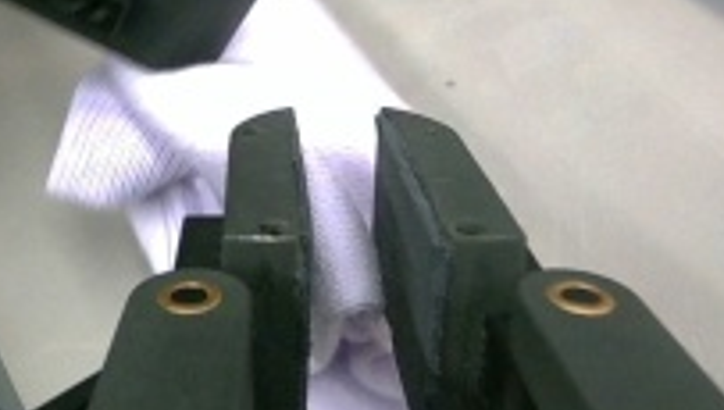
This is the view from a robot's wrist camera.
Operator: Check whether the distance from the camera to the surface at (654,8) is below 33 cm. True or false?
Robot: true
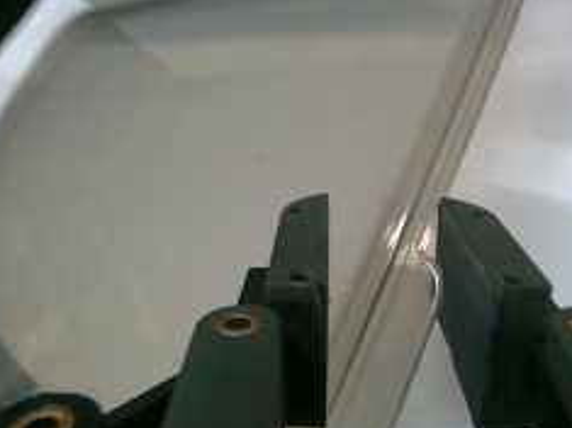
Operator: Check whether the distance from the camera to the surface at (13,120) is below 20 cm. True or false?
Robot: false
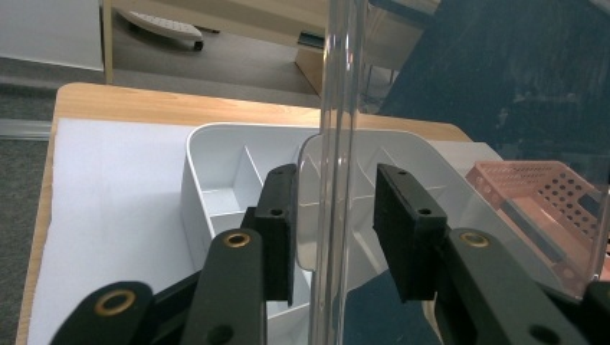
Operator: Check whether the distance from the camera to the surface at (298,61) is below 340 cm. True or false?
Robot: true
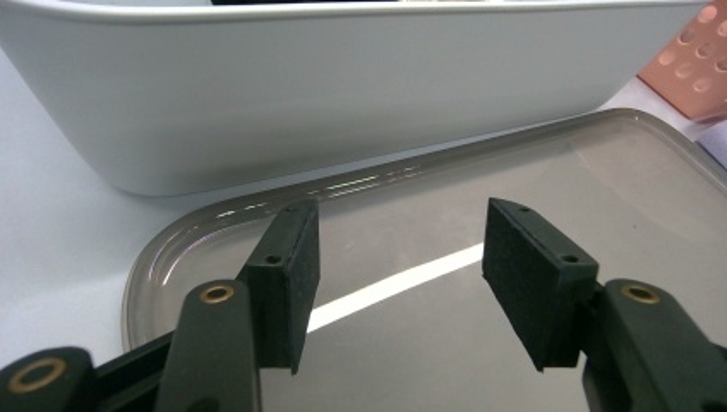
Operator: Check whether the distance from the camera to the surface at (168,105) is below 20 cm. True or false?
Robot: true
